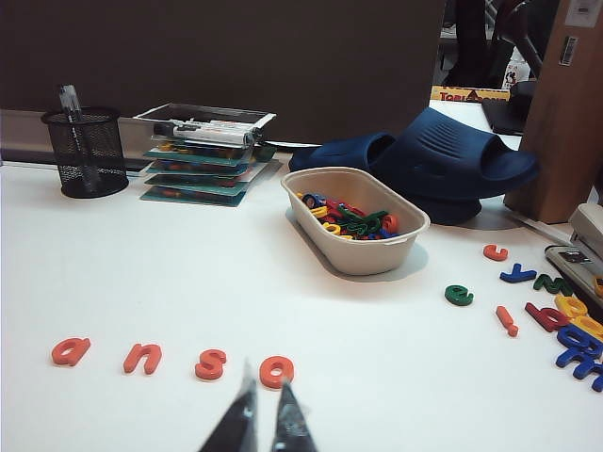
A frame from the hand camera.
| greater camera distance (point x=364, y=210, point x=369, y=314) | point x=364, y=210 |
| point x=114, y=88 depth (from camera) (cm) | 70.9 |
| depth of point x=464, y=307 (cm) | 37.8 |
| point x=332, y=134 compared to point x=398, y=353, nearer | point x=398, y=353 |
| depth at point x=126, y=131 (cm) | 71.4 |
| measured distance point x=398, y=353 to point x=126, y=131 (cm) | 59.1 |
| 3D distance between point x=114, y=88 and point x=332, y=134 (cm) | 36.6 |
